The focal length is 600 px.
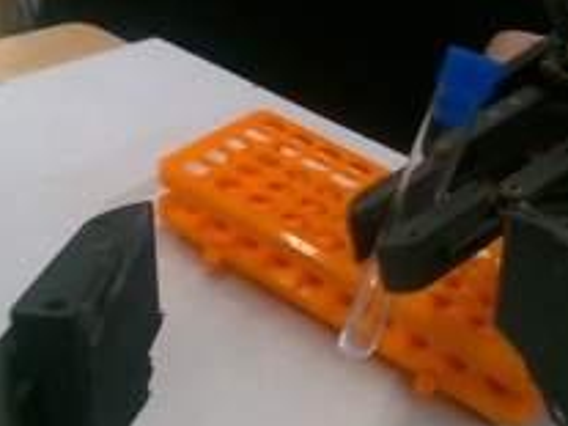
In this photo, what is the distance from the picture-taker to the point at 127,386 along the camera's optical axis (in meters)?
0.082

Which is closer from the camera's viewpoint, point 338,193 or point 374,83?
point 338,193

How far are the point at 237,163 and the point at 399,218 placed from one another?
187 millimetres

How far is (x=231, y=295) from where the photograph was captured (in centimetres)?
34.0

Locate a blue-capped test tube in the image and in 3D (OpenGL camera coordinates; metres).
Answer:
(407,202), at (0.039, 0.003, -0.191)

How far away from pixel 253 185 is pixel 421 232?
17.9 centimetres

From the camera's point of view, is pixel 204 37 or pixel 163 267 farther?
pixel 204 37

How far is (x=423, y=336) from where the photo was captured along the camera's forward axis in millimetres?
300

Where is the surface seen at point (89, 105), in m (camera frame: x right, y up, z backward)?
(-0.155, 0.085, -0.473)

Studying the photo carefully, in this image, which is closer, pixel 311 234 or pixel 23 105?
pixel 311 234

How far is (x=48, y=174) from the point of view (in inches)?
15.28

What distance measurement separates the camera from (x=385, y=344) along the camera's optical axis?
1.021ft

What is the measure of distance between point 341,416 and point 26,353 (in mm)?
245

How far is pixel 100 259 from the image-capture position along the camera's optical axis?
81 mm

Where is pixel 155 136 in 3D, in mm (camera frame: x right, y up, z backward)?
(-100, 59, -459)

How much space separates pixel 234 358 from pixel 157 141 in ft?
0.693

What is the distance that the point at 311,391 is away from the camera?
11.79 inches

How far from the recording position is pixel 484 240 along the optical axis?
19.1cm
